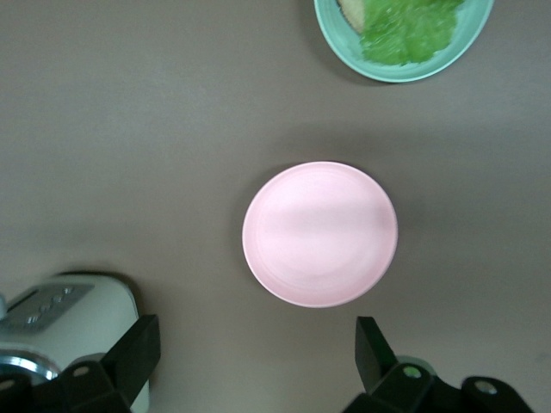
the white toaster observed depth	35.3 cm.
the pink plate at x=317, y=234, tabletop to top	2.0 cm.
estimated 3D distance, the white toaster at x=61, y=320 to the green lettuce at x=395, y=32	48.5 cm.
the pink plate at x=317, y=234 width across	20.2 cm.
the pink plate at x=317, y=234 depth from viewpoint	45.3 cm.
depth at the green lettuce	37.6 cm.
